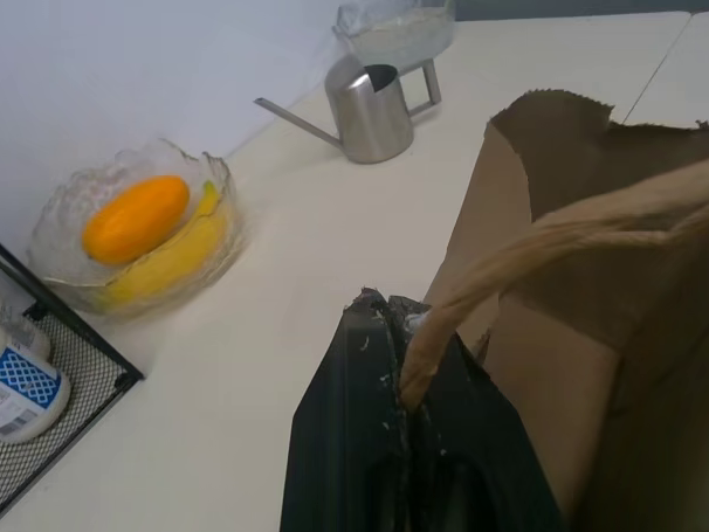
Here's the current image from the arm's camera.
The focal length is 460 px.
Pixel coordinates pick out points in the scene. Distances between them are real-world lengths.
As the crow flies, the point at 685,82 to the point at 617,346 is 13.4 inches.
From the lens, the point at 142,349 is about 14.6 inches away.
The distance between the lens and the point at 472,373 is 2.6 inches.
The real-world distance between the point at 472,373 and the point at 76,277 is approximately 17.2 inches.
